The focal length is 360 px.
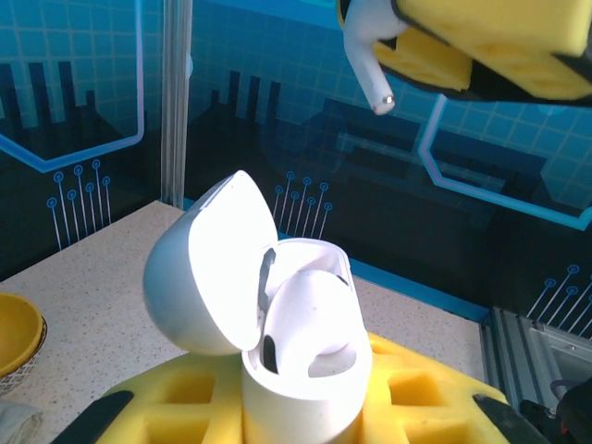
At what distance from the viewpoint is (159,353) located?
470 mm

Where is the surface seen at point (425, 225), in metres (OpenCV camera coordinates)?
(0.245, 0.007, 0.678)

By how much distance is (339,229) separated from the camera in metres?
0.746

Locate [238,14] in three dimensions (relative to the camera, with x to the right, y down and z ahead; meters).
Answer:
(-0.103, -0.370, 0.639)

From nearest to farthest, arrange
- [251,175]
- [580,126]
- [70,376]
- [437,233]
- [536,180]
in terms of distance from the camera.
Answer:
[70,376], [580,126], [536,180], [437,233], [251,175]

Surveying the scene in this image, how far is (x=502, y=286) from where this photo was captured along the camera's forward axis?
67.2 centimetres

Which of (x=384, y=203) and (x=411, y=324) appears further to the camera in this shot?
(x=384, y=203)

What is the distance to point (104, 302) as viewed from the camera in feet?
1.726

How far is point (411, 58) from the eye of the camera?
111 millimetres

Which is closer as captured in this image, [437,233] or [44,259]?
[44,259]

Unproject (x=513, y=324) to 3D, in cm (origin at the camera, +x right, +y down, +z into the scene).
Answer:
(40.2, 18.9, 65.8)

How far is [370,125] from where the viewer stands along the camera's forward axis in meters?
0.640

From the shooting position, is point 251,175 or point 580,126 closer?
point 580,126

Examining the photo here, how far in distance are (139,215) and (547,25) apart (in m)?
0.770

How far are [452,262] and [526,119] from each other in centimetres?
27.8

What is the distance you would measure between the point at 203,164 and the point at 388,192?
15.92 inches

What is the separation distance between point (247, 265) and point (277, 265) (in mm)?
19

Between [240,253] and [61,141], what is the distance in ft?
2.023

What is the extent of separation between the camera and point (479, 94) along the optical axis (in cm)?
12.8

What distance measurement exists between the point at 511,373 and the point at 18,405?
2.103 ft

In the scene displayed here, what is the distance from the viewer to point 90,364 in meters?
0.438

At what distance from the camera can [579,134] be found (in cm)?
53.7

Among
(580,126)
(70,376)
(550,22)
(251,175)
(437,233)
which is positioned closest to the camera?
(550,22)
